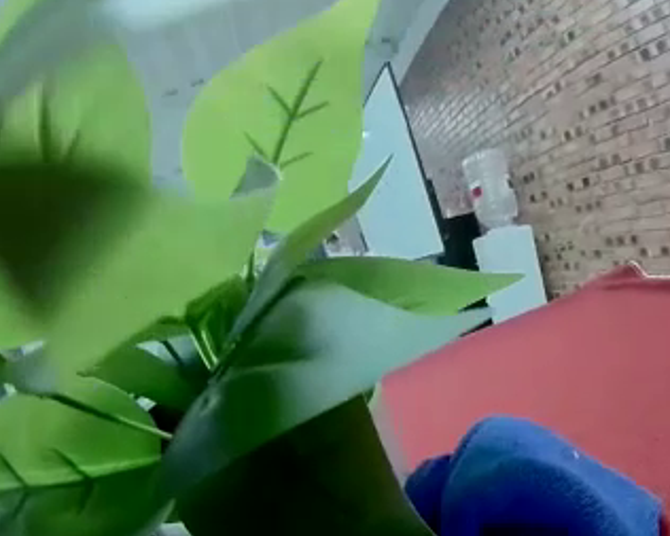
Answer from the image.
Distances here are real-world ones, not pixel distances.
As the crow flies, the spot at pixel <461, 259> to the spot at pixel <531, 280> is 0.64 m.
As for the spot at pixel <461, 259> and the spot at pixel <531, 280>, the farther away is the spot at pixel <461, 259>.
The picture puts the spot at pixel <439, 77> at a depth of 2.93 m.
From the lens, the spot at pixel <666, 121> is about 0.96 m away.
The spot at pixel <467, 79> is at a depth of 2.51 m.
